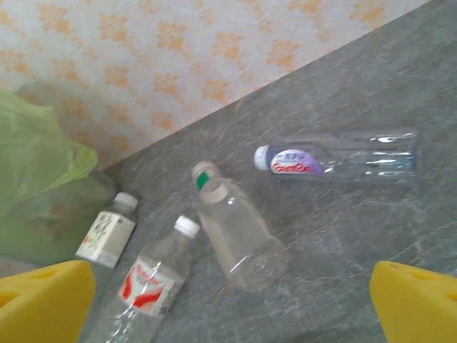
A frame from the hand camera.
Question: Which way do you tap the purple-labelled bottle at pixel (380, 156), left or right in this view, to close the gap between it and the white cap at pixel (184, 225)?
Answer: Left.

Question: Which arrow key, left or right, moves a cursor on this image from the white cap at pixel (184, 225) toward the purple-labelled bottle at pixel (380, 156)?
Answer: Right.

